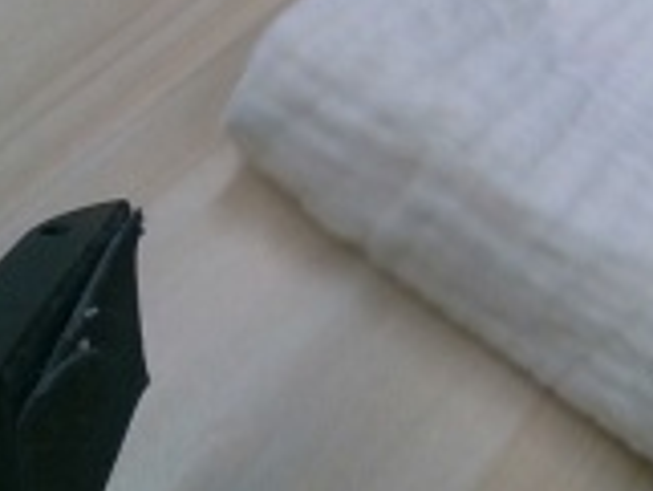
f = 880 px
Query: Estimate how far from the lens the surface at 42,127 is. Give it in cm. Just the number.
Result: 18.3
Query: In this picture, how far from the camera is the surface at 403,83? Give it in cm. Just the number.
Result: 15.9
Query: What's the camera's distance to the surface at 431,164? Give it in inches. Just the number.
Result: 6.2
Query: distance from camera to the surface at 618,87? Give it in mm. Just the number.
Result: 181
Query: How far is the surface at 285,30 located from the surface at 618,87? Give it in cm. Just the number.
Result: 7.1
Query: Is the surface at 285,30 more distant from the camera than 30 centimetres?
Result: no
